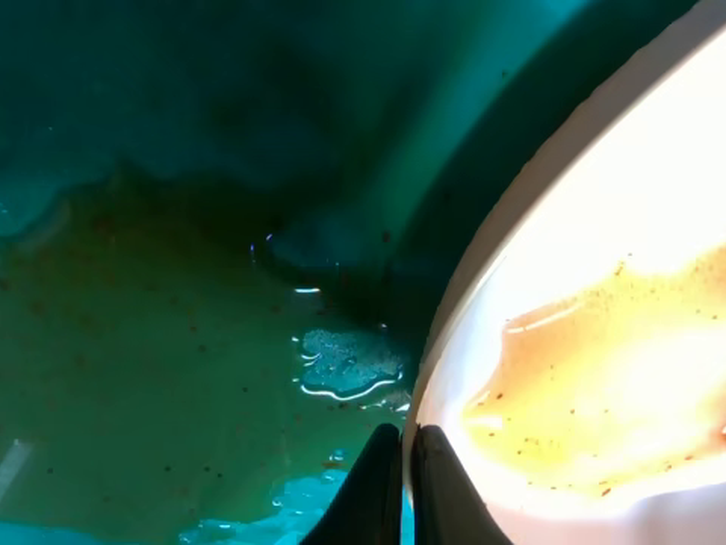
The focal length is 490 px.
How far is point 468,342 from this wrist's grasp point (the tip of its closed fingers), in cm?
2.4

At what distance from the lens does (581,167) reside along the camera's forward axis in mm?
76

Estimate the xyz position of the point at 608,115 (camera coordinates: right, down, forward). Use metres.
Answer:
(0.038, -0.024, 0.072)

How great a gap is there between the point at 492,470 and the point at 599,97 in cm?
9.6

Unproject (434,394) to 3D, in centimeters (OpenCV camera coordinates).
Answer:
(1.5, 2.6, 10.2)

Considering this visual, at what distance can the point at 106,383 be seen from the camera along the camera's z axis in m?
0.103

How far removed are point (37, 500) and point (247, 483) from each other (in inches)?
2.02

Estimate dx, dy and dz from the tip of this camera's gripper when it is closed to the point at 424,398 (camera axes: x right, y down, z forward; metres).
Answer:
(0.005, -0.008, 0.004)

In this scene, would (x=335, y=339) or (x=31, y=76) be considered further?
(x=335, y=339)

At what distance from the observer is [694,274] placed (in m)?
0.093

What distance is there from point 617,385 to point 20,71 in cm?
12.5

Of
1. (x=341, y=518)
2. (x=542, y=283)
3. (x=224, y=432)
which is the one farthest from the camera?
(x=224, y=432)

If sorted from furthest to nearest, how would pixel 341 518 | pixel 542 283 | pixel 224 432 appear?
pixel 224 432 → pixel 542 283 → pixel 341 518

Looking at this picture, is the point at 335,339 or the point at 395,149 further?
the point at 335,339

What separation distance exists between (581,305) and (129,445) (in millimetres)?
106

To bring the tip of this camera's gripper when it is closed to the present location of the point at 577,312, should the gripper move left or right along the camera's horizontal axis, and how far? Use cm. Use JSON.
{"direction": "right", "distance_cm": 3.6}

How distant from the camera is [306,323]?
9.6cm

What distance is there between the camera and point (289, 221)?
82 mm

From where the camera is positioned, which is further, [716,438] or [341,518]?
[716,438]

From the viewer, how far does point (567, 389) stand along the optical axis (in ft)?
0.362

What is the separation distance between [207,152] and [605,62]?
6.0 cm

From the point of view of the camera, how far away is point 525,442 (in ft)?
0.400

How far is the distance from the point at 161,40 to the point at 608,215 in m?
0.073

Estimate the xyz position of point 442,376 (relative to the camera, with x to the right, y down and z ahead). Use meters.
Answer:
(0.017, 0.022, 0.101)

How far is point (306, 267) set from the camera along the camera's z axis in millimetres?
88

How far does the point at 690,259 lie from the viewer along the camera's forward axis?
91 mm

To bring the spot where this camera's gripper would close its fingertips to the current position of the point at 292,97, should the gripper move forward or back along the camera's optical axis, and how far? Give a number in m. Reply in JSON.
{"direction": "back", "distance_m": 0.026}
